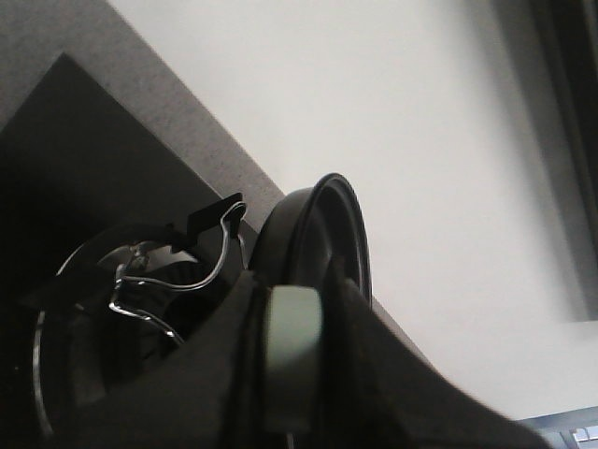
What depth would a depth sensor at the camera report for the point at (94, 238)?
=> It's about 270 mm away.
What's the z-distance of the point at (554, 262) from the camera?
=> Somewhere near 650 mm.
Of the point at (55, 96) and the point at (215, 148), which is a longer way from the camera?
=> the point at (215, 148)
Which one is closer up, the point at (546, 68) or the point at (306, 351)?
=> the point at (306, 351)
